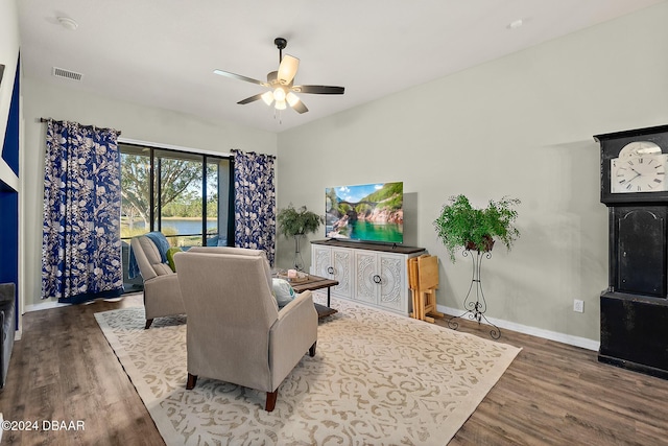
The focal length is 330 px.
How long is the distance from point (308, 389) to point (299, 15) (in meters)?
2.86

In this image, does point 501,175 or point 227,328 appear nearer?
point 227,328

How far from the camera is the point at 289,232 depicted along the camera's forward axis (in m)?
5.52

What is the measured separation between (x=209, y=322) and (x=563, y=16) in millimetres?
3633

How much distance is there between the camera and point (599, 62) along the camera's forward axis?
286cm

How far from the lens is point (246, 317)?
1932mm

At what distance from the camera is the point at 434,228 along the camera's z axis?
400 centimetres

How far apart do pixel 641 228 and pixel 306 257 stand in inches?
174

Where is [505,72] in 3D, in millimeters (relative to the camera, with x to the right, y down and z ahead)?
(1784, -1561, 3414)

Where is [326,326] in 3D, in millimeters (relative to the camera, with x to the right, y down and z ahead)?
(-82, 1080, 3434)

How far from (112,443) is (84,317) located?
266cm

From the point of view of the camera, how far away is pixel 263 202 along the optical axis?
6.10m

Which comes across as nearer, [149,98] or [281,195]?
[149,98]

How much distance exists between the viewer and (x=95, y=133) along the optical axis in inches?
171

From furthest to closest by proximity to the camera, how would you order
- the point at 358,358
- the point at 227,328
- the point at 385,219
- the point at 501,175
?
the point at 385,219 > the point at 501,175 > the point at 358,358 > the point at 227,328

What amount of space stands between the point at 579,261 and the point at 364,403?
7.73 ft

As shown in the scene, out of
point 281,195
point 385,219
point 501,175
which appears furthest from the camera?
point 281,195

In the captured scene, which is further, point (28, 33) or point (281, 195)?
point (281, 195)

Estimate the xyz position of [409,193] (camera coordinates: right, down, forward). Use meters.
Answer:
(0.98, -0.38, 4.25)

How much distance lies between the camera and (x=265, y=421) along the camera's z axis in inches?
73.9

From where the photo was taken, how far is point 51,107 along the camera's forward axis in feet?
13.4

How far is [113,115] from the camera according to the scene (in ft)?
14.9

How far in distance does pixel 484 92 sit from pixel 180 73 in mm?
3419
